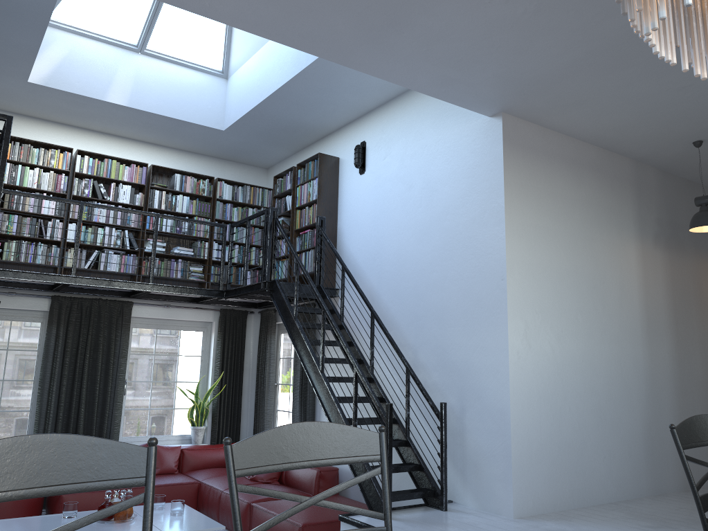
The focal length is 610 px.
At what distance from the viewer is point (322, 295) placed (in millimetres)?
6835

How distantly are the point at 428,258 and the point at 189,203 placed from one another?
12.3 ft

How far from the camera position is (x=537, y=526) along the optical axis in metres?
4.52

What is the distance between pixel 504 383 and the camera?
4.95 metres

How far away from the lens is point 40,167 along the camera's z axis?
283 inches

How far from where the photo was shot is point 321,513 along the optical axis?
546 cm

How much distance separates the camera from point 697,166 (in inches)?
258

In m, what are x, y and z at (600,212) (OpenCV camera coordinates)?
(2.39, -0.52, 5.93)

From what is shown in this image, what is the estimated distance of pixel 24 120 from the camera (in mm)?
7363

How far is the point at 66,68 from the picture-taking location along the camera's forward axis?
6701mm

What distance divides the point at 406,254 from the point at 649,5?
509cm

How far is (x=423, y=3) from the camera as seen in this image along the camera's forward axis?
147 inches

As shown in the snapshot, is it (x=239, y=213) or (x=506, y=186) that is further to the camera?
(x=239, y=213)

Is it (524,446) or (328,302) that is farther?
(328,302)

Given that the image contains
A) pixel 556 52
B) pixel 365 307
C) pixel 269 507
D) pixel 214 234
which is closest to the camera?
pixel 556 52

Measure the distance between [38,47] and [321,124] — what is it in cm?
312

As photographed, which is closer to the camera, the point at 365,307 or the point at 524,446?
the point at 524,446

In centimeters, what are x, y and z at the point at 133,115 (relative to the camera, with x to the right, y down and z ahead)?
(-265, -180, 731)

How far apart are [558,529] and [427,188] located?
316 centimetres

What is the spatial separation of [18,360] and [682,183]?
25.9 feet

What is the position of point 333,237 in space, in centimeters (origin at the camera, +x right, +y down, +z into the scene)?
(-24, -34, 728)

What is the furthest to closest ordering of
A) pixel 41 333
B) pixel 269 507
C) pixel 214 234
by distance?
1. pixel 214 234
2. pixel 41 333
3. pixel 269 507

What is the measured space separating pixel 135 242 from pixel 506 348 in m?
4.89
